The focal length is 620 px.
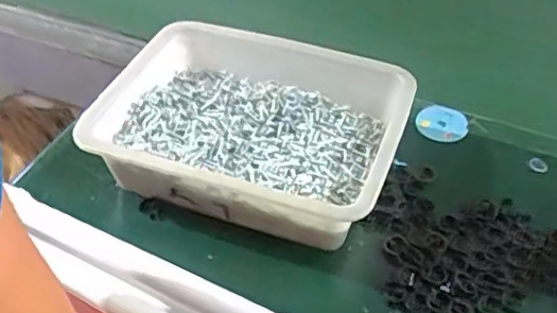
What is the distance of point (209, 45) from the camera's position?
0.580m

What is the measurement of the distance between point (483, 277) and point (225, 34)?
12.07 inches

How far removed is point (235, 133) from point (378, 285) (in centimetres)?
17.7

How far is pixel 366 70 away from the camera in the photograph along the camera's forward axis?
53.8cm

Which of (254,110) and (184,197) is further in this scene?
(254,110)

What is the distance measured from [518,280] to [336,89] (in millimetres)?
219

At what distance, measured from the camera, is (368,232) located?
0.488m

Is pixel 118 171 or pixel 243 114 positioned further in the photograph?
pixel 243 114

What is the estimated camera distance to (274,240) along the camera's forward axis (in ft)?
1.574

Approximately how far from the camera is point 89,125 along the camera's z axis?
0.475m

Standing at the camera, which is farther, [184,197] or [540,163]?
[540,163]

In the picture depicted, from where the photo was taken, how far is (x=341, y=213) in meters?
0.417

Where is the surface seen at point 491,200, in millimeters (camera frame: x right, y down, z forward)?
(173, 35, 503)

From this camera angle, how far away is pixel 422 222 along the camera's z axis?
487 mm

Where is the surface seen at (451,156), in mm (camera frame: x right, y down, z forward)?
(153, 0, 551)

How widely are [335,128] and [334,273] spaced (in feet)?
0.449

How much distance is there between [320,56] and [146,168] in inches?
7.32

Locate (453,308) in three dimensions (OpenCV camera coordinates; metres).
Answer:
(0.122, 0.105, 0.432)

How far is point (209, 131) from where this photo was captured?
0.520 metres

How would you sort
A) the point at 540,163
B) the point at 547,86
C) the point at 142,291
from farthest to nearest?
the point at 547,86
the point at 540,163
the point at 142,291

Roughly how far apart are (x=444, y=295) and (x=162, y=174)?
0.722 ft

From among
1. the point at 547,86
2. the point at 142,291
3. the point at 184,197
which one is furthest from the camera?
the point at 547,86

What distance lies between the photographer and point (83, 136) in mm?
465
